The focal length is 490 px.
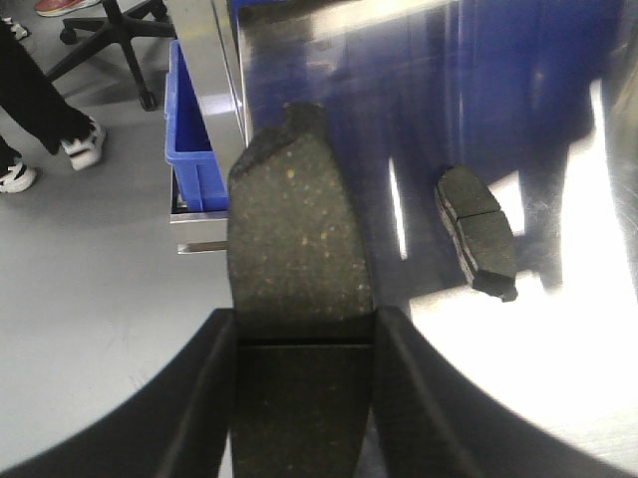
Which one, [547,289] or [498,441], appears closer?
[498,441]

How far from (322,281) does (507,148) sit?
13.50 inches

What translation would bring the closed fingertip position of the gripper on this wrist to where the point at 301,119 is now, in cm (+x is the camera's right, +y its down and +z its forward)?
(-0.2, -5.7, 1.2)

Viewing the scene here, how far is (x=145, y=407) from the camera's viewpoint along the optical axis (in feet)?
0.25

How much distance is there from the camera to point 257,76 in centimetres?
49.4

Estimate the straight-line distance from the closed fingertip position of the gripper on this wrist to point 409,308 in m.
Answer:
0.22

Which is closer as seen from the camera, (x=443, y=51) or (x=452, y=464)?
(x=452, y=464)

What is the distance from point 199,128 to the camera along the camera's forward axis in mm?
959

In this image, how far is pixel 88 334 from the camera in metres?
1.23

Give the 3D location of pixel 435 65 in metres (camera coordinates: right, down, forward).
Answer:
(0.125, -0.149, 0.481)

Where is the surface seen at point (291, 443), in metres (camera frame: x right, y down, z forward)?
(-0.004, 0.054, 0.118)

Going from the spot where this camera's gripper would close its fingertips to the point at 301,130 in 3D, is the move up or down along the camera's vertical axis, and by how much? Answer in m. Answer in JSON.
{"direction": "up", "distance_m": 0.052}

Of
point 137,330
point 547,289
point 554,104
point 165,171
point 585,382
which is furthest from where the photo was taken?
point 165,171

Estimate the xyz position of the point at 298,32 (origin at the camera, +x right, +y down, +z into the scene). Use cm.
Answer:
(-0.9, -20.1, 53.5)

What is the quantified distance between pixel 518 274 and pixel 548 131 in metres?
0.15

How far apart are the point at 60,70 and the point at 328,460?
76.29 inches

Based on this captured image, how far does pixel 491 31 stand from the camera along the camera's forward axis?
50.8 centimetres

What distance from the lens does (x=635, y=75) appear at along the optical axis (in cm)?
45.0

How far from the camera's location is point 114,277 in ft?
4.33

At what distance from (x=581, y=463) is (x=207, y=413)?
0.185 feet

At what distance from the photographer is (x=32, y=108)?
4.304ft

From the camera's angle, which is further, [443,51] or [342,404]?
[443,51]

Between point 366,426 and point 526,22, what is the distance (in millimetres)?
511

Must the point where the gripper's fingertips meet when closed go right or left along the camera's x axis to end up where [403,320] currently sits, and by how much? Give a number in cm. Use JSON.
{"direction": "right", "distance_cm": 2.2}

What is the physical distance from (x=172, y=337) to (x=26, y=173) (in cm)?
77.3

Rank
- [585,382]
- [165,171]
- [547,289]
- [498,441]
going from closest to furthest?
[498,441], [585,382], [547,289], [165,171]

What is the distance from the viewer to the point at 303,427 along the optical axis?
11.6cm
